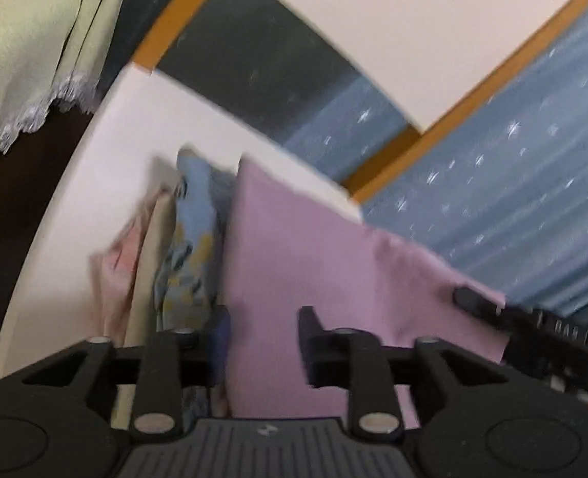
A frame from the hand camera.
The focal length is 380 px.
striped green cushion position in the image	not in view
the point at <280, 102> z-depth	690 mm
3D dist the point at <340, 73> to the point at <226, 17>	228 mm
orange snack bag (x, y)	no orange snack bag in this image
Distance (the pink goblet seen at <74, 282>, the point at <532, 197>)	pink goblet not visible
pixel of the blue starred curtain	<557, 150>
